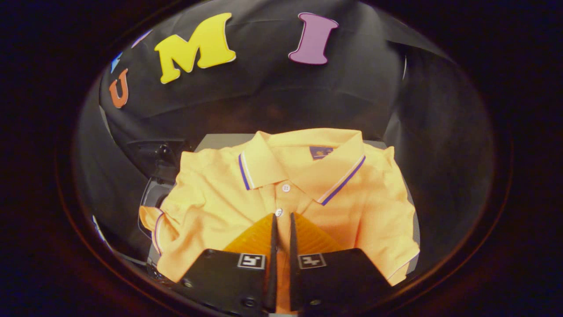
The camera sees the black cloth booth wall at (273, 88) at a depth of 46.1 cm.
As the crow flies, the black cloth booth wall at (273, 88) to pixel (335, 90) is 23.5 cm.
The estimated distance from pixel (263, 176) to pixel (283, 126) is 42.2 cm.
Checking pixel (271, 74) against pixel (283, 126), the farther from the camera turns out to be pixel (283, 126).
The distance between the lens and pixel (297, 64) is 38.6 cm.
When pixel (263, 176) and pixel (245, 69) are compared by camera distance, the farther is pixel (245, 69).
